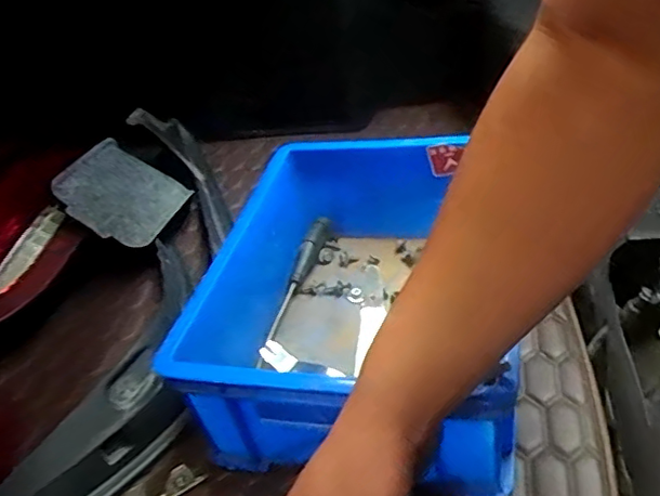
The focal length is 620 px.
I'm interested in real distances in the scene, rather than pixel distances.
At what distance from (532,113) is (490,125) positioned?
0.025 m

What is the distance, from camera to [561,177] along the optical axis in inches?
12.73

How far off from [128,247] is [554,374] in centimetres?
49.0

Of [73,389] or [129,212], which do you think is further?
[129,212]

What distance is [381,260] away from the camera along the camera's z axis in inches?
27.65

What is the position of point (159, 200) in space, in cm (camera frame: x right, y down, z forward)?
(-22.0, -6.1, 80.3)

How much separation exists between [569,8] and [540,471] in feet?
1.133

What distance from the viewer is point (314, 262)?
27.71 inches

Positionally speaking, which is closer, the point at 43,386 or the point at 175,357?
the point at 175,357

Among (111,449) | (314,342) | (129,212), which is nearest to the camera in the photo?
(111,449)

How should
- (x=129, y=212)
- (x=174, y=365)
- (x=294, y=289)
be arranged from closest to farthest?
(x=174, y=365) < (x=294, y=289) < (x=129, y=212)

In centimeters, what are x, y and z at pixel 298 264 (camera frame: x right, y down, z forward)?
(-3.5, 1.9, 69.0)

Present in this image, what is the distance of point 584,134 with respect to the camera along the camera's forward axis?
0.315 meters

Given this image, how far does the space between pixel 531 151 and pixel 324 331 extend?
1.172ft

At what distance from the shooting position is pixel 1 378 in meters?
0.622

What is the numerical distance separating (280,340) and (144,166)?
0.351 meters

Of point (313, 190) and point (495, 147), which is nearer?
point (495, 147)

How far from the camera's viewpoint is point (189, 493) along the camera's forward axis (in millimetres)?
519

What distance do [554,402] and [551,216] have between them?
25.6 cm

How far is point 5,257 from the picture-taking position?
714mm

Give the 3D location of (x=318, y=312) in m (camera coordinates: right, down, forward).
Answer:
(-0.012, 0.069, 0.662)

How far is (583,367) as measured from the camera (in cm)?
55.3

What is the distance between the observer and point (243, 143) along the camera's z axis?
1014mm
